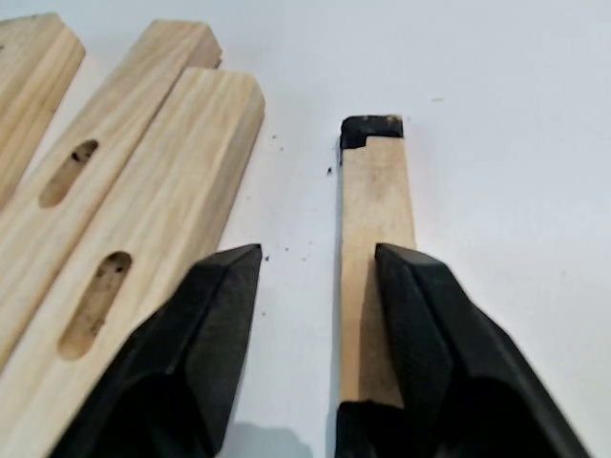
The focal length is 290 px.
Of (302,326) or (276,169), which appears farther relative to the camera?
(276,169)

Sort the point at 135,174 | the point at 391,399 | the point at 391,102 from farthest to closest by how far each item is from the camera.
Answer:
the point at 391,102, the point at 135,174, the point at 391,399

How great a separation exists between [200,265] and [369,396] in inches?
2.32

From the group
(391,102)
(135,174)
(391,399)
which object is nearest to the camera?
(391,399)

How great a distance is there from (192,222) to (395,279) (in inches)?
2.68

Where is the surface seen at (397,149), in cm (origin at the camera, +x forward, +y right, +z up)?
(11.8, 3.6, 3.9)

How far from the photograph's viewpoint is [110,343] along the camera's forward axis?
82mm

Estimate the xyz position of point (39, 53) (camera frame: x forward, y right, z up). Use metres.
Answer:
(0.151, -0.145, 0.102)

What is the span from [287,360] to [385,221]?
5.8cm

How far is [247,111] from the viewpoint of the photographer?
0.126m

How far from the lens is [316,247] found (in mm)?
110

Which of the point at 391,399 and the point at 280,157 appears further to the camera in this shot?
the point at 280,157

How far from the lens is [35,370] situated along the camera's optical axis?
0.081 m

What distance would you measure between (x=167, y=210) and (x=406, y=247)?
0.275 ft

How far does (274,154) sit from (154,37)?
0.310 feet

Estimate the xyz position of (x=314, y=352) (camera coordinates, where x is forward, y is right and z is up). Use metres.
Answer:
(0.091, 0.002, -0.034)

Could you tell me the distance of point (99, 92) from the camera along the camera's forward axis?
0.440 feet

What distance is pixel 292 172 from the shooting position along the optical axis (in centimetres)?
12.8

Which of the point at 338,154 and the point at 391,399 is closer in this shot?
the point at 391,399

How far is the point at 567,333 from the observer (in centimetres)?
9.0

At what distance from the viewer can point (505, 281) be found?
9.9 cm

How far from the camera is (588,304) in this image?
94 millimetres

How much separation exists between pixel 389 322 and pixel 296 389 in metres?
0.034
